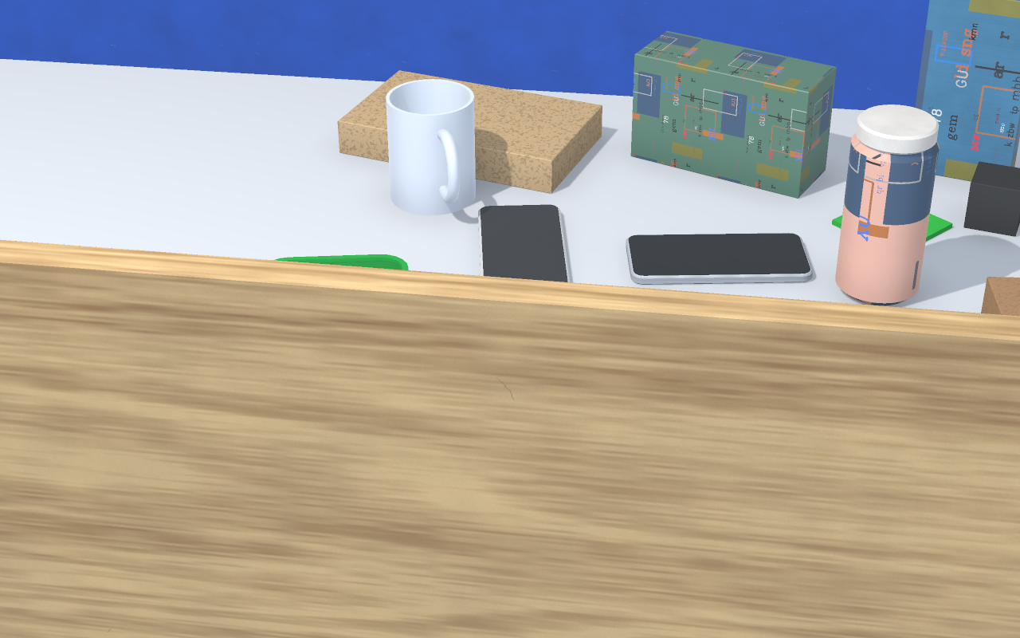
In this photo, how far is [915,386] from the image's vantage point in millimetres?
710

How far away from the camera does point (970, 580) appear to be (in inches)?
29.91

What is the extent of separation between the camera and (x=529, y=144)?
4.871ft

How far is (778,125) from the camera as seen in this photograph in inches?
56.74

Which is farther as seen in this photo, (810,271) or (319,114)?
(319,114)

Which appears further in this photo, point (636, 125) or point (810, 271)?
point (636, 125)

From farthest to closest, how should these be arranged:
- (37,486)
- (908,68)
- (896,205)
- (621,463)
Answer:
(908,68), (896,205), (37,486), (621,463)

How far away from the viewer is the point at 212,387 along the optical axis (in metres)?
0.769

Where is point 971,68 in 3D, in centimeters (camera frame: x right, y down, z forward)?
(40.3, -21.9, 143.9)

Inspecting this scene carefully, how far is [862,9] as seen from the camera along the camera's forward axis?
1.728 metres

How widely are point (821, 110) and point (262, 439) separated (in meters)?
0.816

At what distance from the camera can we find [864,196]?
1.264 meters

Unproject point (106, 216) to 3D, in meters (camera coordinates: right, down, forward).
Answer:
(-0.353, -0.090, 1.444)

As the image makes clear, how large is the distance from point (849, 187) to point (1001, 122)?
0.830 feet

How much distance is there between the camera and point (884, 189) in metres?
1.251

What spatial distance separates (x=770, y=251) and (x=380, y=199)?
0.349m

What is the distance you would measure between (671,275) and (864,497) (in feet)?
1.981
